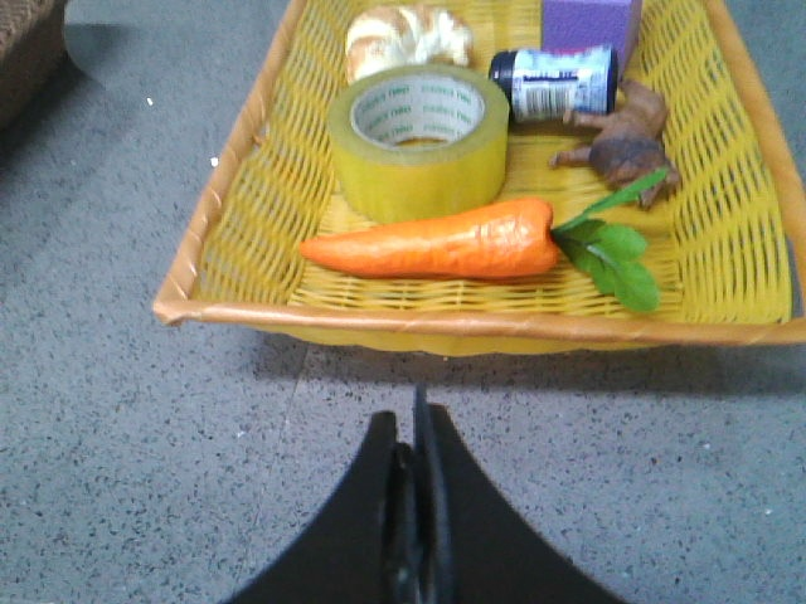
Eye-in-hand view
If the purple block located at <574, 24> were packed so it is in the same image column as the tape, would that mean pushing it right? no
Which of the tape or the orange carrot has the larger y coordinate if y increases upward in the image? the tape
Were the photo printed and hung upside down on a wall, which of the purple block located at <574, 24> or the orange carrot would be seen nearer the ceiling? the orange carrot
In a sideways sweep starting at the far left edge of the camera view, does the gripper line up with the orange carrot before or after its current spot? after
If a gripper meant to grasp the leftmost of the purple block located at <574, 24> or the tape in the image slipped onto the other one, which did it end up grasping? the purple block
